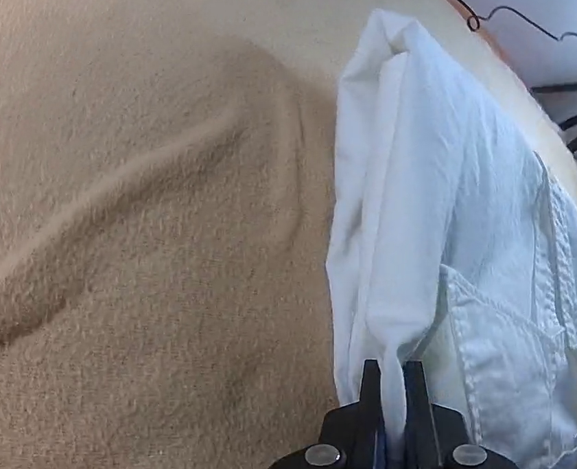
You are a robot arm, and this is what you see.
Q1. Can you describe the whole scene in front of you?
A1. A fuzzy tan fabric with soft wrinkles fills the left side of the view. On the right, a white cloth item with stitched seams and what looks like a pocket is folded over, with part of it held between the dark gripper fingers at the bottom. In the top right corner there's a thin dark curly wire or cord against a pale background.

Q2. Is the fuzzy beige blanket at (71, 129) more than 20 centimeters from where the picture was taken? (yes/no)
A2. No.

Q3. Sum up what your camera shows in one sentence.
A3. A black gripper is pinching a white, stitched piece of clothing beside a fuzzy tan cloth.

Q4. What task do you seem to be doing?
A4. Folding or picking up a white garment

